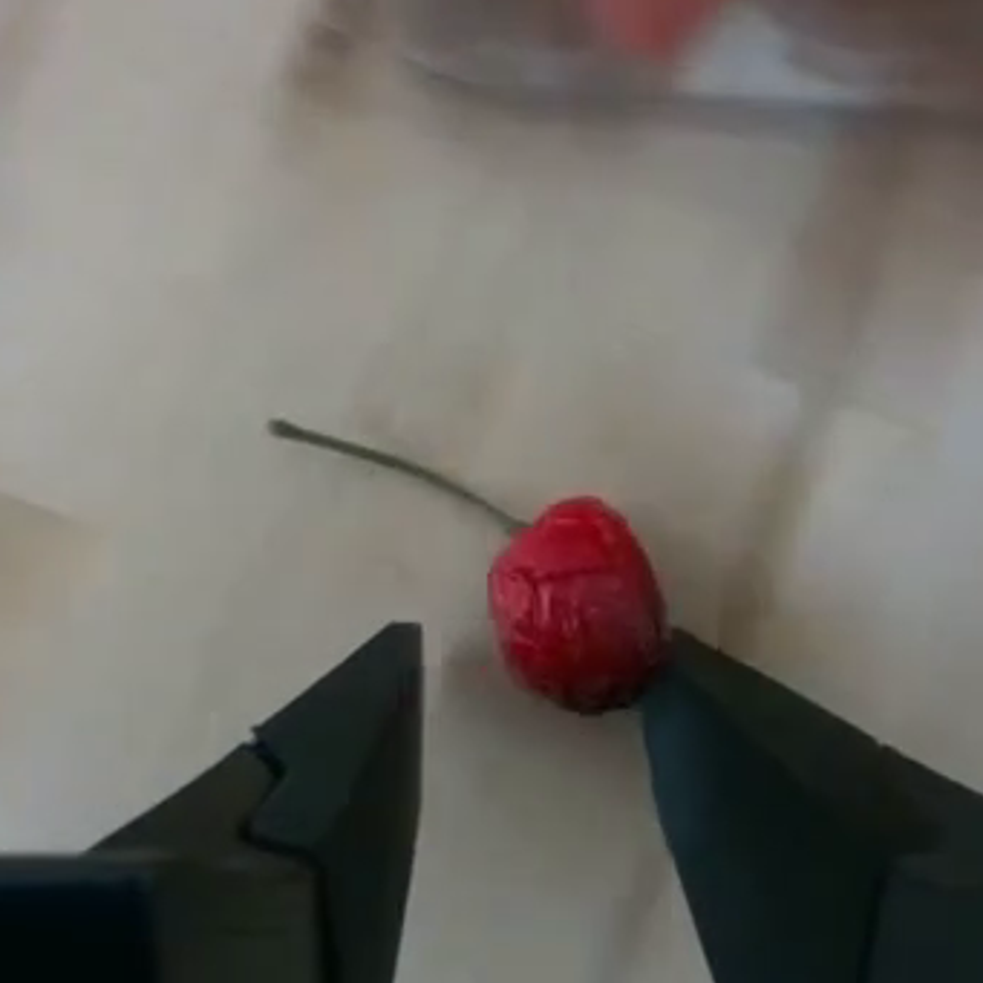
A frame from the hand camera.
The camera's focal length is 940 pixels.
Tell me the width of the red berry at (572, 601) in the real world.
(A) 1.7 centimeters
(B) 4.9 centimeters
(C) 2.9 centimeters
(A) 1.7 centimeters
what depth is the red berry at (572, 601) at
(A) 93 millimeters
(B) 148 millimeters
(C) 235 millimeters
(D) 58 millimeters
(A) 93 millimeters
